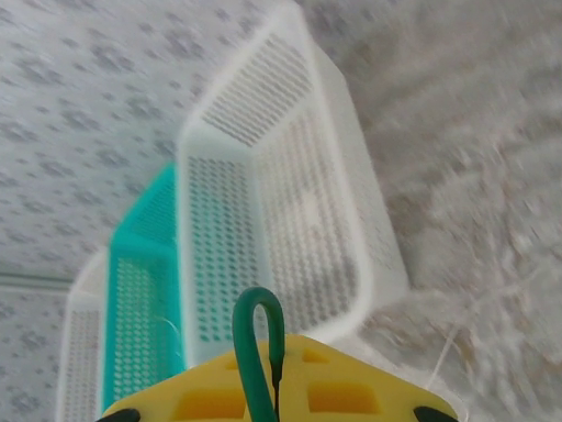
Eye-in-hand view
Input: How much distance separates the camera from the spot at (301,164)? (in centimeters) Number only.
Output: 53.0
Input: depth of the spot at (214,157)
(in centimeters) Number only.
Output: 59.8
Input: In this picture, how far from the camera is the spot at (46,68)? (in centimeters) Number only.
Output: 48.6
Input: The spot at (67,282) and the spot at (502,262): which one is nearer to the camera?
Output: spot at (502,262)
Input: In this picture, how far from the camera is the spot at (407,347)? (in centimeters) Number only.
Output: 37.6
